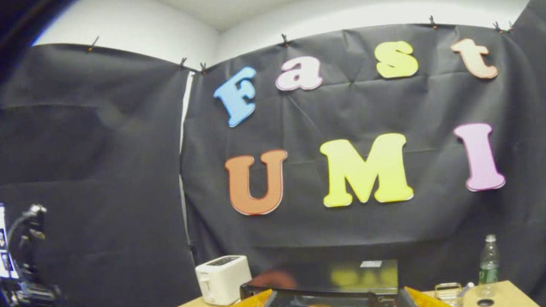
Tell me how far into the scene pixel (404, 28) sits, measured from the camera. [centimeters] 103.1
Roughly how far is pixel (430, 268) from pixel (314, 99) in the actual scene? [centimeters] 98.6
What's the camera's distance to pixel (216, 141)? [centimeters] 133.2
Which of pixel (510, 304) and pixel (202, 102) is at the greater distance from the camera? pixel (202, 102)
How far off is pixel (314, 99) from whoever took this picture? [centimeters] 112.6
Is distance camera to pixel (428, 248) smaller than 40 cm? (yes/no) no
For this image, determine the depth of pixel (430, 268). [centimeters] 65.2
